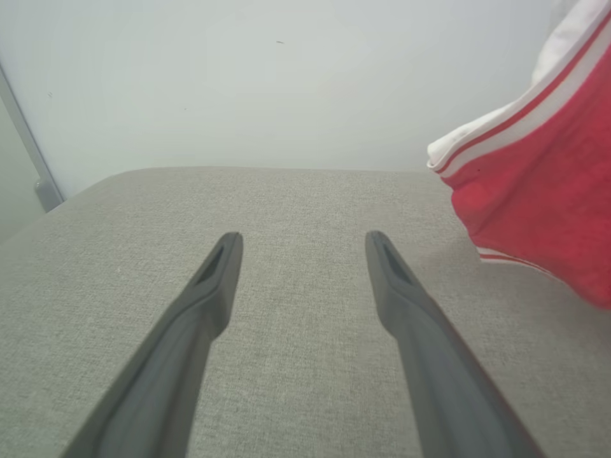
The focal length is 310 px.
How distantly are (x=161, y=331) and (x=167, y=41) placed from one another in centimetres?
66.8

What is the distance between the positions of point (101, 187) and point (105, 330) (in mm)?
308

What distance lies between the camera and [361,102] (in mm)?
581

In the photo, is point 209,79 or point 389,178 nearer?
point 389,178

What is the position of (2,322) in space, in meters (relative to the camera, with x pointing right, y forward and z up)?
(-0.247, 0.249, -0.076)

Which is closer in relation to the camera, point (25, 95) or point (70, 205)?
point (70, 205)

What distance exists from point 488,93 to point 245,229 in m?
0.513

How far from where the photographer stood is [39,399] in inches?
7.77

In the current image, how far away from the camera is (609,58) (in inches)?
4.86

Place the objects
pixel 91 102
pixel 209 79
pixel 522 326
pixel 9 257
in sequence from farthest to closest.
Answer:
pixel 91 102
pixel 209 79
pixel 9 257
pixel 522 326

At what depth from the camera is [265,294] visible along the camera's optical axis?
0.251m

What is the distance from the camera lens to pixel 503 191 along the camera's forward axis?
17.2 centimetres

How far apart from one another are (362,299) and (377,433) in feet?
0.298

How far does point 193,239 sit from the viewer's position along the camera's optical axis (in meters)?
0.317

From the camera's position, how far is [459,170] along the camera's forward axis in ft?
0.566

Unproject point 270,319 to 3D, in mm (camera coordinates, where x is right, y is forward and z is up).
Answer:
(-26, 232, -67)

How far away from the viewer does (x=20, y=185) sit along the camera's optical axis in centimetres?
72.0

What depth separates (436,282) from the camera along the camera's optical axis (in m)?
0.251

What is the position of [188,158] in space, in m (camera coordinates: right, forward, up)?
(-0.267, 0.708, 0.162)

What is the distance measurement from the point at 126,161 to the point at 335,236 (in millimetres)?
649

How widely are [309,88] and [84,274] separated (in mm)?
476

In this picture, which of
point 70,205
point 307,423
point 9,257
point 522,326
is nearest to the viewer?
point 307,423
